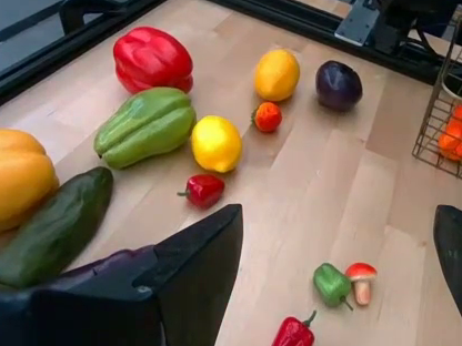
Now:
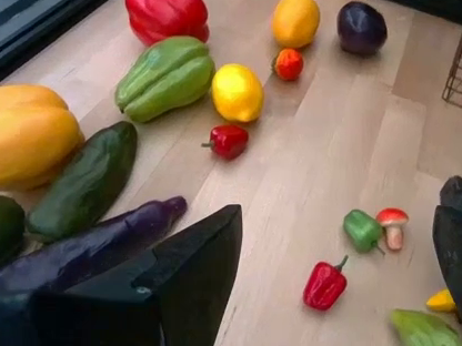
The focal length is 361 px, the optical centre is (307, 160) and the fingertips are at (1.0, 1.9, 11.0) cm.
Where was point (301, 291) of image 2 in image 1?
out of view
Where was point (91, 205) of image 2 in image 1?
[59, 254]
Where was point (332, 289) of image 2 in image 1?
out of view
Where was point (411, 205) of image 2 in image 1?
[380, 260]
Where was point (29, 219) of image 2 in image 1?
out of view
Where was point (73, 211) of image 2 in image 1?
[39, 259]
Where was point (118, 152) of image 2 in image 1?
[92, 199]
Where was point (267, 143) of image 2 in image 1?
[242, 193]
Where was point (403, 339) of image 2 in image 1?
out of view
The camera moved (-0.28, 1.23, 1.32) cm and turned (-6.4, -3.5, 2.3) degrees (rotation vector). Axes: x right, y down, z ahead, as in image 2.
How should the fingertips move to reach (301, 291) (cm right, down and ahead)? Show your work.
Match in image 1: out of view, so can't triangulate
Depth by eye ≈ 29.0 cm
Right of the camera ≈ -0.5 cm
Down from the camera ≈ 10.7 cm
Offset = (right, down, depth) − fingertips = (-0.5, 10.7, 29.0) − (1.0, 1.9, 11.0) = (-1.5, 8.8, 18.0) cm
Would the fingertips close on that exact spot? no
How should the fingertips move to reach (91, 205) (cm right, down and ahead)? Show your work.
Match in image 1: (59, 254)
Lens distortion: small, but the shift is too small to rely on once the turn is undone
Depth by eye ≈ 28.4 cm
Right of the camera ≈ -17.2 cm
Down from the camera ≈ 3.6 cm
Offset = (right, down, depth) − fingertips = (-17.2, 3.6, 28.4) − (1.0, 1.9, 11.0) = (-18.2, 1.7, 17.4) cm
Would the fingertips close on that exact spot? no
